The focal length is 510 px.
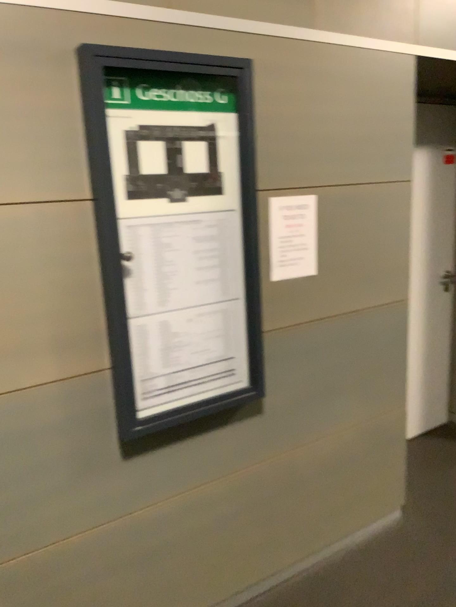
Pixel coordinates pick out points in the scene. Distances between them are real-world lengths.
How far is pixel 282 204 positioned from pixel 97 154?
0.68m

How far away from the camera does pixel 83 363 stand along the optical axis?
4.94ft

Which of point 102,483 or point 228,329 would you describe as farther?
point 228,329

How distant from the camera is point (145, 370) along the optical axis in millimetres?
1613

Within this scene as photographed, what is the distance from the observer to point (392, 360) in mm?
2234

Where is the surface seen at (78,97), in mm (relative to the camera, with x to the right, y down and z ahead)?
(-400, -538, 1374)

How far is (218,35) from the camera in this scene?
1.57 meters

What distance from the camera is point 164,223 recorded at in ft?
5.14

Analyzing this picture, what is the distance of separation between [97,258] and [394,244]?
1268 millimetres

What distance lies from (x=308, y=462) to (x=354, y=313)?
0.63 metres

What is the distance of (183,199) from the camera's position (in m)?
1.59

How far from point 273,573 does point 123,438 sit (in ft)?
3.14

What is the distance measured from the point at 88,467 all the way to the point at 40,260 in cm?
65

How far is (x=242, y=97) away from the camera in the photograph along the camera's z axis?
62.3 inches

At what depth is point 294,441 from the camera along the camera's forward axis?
2004mm

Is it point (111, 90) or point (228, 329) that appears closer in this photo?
point (111, 90)

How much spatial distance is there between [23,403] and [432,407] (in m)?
2.63

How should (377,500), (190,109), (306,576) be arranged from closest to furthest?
(190,109)
(306,576)
(377,500)

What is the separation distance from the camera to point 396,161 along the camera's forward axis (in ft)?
6.79

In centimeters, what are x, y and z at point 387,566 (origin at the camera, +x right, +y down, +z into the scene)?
(68, 115, 217)

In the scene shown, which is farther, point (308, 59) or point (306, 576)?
point (306, 576)

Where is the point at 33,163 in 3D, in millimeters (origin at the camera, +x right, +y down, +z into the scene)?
(-510, -351, 1344)

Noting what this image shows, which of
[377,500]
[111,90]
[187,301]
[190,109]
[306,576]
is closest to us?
[111,90]
